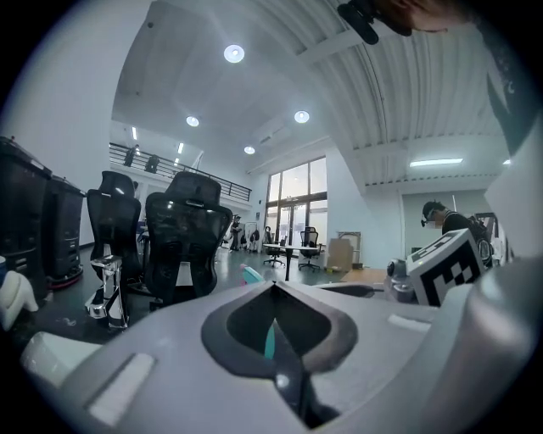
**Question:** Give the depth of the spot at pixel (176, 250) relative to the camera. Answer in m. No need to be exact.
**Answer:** 0.8

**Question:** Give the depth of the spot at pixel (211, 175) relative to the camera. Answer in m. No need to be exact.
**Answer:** 7.1

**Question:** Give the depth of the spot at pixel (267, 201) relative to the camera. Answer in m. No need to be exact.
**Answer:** 8.1

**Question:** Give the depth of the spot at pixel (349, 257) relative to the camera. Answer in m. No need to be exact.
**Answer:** 4.1

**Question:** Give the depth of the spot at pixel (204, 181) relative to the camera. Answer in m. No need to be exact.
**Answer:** 0.8

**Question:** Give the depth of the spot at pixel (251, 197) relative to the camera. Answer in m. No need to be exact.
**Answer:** 8.9

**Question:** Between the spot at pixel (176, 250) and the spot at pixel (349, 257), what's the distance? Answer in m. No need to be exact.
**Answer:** 4.9

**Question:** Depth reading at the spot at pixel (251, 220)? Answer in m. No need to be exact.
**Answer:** 8.3

